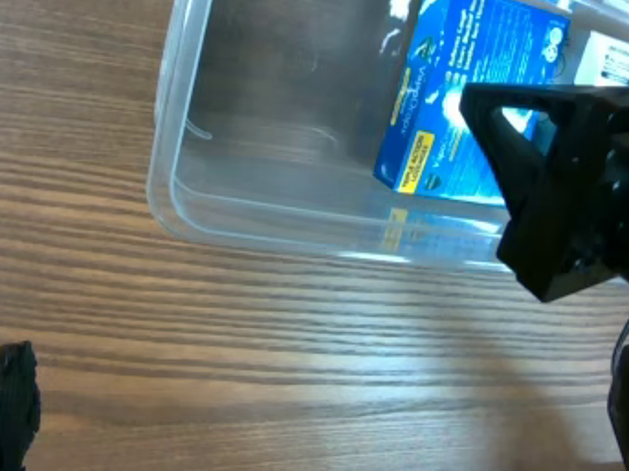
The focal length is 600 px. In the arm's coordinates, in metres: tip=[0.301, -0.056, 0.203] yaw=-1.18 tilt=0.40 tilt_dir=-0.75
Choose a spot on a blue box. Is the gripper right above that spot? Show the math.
Blue box: pixel (486, 41)
Going straight down, the gripper lands at: (166, 110)
Gap right in the picture ~ 0.161 m
Gap up in the picture ~ 0.033 m
Picture right, in the arm's axes = (cos(yaw), sin(yaw)) = (cos(-1.18), sin(-1.18)) = (0.381, -0.925)
Picture up, in the arm's axes = (-sin(yaw), cos(yaw)) = (0.925, 0.381)
Move = gap right * picture right + gap up * picture up = 0.161 * (0.381, -0.925) + 0.033 * (0.925, 0.381) = (0.092, -0.136) m
New position = tip + move = (0.301, -0.056) + (0.092, -0.136) = (0.393, -0.192) m
Length of the move = sqrt(0.092**2 + (-0.136)**2) = 0.164 m
Lined up (within 0.02 m)? 0.164 >= 0.02, so no
